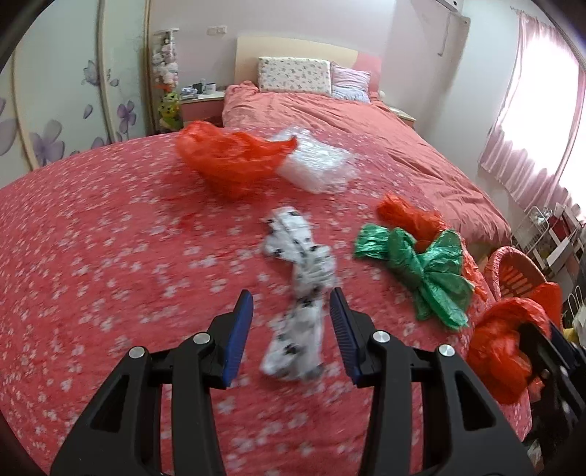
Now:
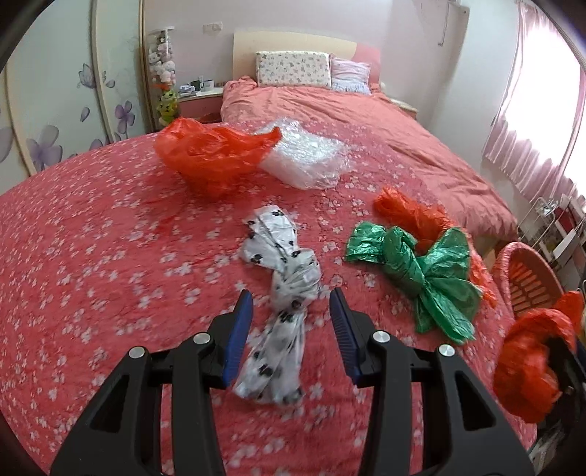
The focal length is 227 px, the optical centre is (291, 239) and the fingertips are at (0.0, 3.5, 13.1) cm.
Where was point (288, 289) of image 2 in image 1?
[309, 278]
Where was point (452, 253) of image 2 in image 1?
[447, 252]
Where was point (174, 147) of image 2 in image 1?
[197, 148]
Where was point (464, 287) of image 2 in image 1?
[458, 281]
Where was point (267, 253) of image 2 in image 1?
[287, 248]
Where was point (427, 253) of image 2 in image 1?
[425, 251]
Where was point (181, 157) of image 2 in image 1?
[205, 158]
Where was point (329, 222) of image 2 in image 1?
[338, 223]
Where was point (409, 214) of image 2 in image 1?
[409, 218]
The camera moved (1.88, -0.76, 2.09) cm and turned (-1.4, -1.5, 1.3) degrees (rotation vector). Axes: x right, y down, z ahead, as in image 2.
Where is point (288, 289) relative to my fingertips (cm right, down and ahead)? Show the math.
Same point in image 1: (309, 278)
Lens distortion: small
Corrected for the turn = (309, 278) rotated by (1.4, 1.5, -1.3) degrees = (316, 272)
Disparity in x = 316 - 288 = 28 px
Pixels from centre = 316 - 291 = 25 px
Depth = (focal length · move right - pixels from centre · move ahead) / disparity = (227 · 1.88 - 25 · 2.09) / 28 = (426.76 - 52.25) / 28 = 374.51 / 28 = 13.4 cm
Right of the camera = (x - centre x) · depth / focal length = (288 - 291) · 13.4 / 227 = -0.2 cm
Down from the camera = (y - centre y) · depth / focal length = (289 - 239) · 13.4 / 227 = 3.0 cm
From the fingertips = (right, down, depth) - fingertips = (-0.2, 3.0, 13.4) - (0.0, 3.5, 13.1) = (-0.2, -0.5, 0.3) cm
If I closed now, would that point be between the fingertips? yes
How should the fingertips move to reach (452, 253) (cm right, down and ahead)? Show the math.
Same point in image 1: (447, 252)
Lens distortion: too large to triangulate
Estimated depth ≈ 15.0 cm
Right of the camera ≈ 13.1 cm
Down from the camera ≈ 1.1 cm
From the fingertips = (right, down, depth) - fingertips = (13.1, 1.1, 15.0) - (0.0, 3.5, 13.1) = (13.1, -2.4, 1.9) cm
If I closed now, would that point be between the fingertips? no
